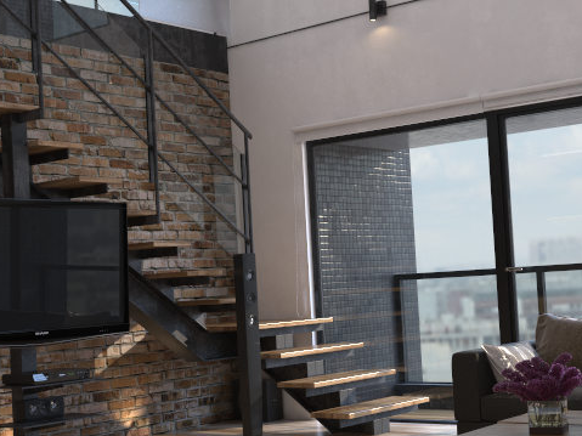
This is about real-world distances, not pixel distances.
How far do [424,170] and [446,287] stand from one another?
2.66 feet

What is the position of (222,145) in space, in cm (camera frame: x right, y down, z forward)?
(-43, -47, 694)

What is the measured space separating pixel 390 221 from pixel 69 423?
8.29 feet

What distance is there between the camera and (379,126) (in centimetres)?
747

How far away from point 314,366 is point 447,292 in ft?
3.38

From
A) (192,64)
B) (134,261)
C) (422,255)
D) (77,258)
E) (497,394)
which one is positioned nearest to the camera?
(497,394)

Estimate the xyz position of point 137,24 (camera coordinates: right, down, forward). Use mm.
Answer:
(-1085, -1375, 7778)

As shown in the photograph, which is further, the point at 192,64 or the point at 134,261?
the point at 192,64

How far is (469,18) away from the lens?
277 inches

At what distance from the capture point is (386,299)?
751cm

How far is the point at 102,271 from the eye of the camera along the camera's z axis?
6.13 metres

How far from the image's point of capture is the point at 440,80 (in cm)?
717

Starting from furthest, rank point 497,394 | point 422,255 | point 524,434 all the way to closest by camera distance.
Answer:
point 422,255 > point 497,394 > point 524,434

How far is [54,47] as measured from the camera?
5996 millimetres

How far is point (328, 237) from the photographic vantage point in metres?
7.86

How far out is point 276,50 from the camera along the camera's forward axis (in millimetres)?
8129

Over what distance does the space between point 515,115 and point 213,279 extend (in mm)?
2638

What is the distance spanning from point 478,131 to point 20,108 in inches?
115

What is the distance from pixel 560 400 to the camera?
162 inches

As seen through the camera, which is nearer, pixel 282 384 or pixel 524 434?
pixel 524 434

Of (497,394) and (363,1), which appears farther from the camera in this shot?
(363,1)

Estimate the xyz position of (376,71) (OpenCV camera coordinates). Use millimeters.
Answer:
(596, -1028, 7520)

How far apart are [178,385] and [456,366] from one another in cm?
275
